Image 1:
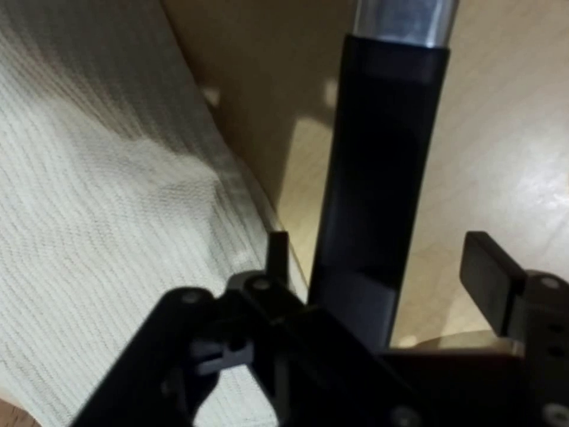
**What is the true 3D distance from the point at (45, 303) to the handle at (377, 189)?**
22.5 centimeters

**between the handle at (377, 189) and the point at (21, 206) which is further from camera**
the point at (21, 206)

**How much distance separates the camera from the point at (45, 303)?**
27.0 centimeters

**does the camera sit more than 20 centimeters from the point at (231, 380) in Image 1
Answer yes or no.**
yes

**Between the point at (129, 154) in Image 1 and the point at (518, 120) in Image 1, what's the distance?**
18.5 centimeters

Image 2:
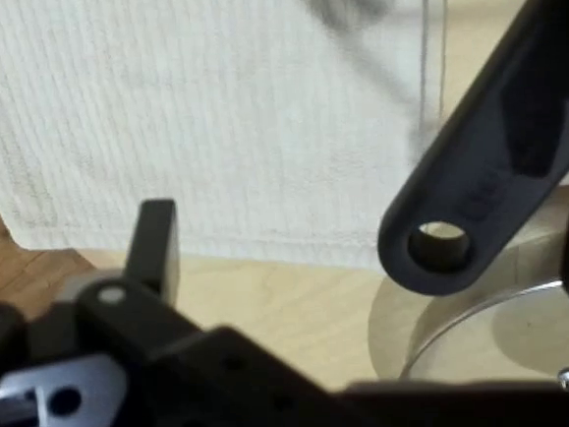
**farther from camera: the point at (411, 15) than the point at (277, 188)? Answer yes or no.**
no

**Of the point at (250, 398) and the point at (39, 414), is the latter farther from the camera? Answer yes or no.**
yes

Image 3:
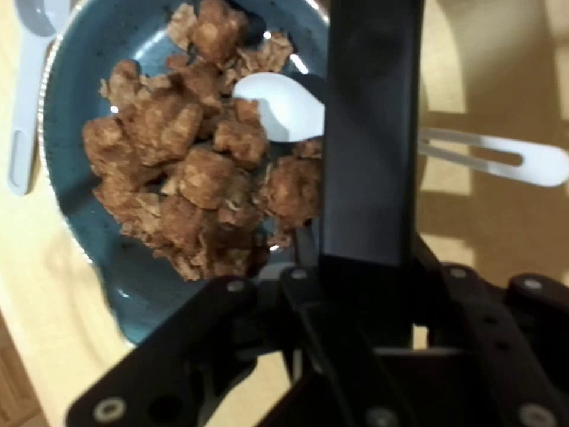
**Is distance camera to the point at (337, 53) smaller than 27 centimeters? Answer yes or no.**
yes

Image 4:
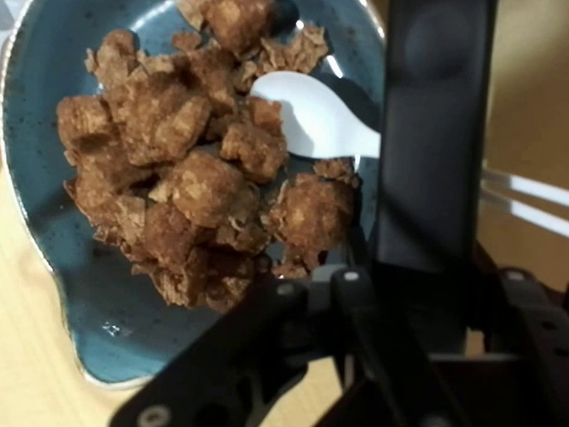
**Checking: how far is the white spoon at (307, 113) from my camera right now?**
18.1 centimeters

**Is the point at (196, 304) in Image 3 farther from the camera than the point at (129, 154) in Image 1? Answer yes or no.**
no

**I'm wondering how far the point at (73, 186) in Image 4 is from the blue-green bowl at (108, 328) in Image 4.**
7.0 centimeters

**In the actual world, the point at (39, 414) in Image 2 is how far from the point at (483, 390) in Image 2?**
6.6 centimeters

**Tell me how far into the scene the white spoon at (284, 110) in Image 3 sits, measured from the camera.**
20.1 centimeters

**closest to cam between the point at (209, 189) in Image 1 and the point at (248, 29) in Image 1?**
the point at (248, 29) in Image 1

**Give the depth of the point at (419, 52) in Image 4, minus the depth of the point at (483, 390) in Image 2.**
2.3 centimeters

